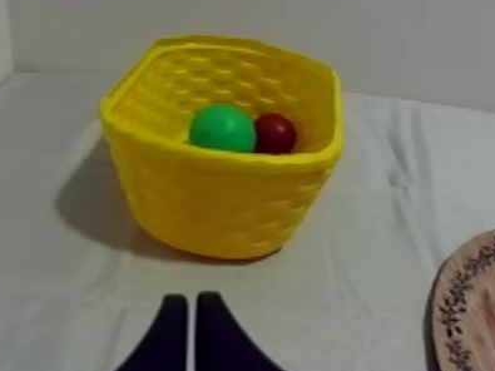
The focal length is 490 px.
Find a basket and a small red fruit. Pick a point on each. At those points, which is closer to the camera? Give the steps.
Basket: at (224, 184), depth ≈ 33.2 cm
Small red fruit: at (275, 134), depth ≈ 48.3 cm
Compare the depths: 33.2 < 48.3
Closer to the camera: basket
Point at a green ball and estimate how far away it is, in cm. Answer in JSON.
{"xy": [224, 128], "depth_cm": 45.8}
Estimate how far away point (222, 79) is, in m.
0.519
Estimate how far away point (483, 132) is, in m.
0.567
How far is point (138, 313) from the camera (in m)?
0.351
